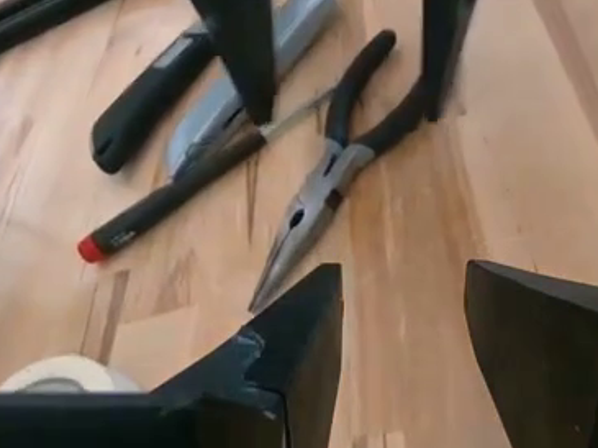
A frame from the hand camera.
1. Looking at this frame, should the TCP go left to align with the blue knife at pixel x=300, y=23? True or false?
true
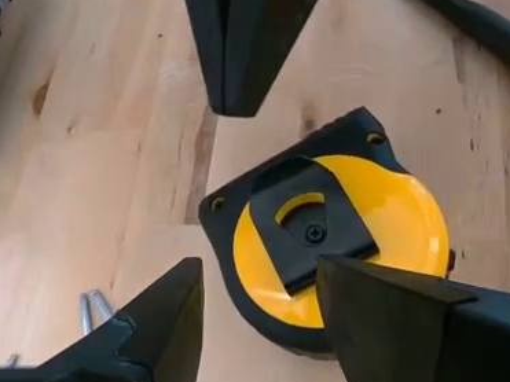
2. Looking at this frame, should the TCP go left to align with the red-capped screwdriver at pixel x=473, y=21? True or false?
false
